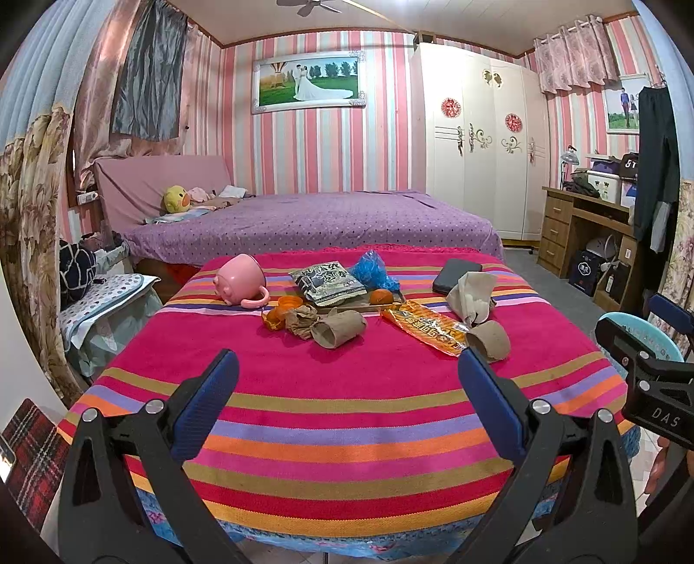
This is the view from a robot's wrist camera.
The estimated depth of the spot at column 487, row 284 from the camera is 14 in.
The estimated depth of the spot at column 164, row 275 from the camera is 49 in.
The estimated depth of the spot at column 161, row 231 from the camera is 48 in.
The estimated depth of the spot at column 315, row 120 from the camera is 106 in.
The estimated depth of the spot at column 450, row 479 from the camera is 6 in.
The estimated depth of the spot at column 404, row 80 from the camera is 98 in.
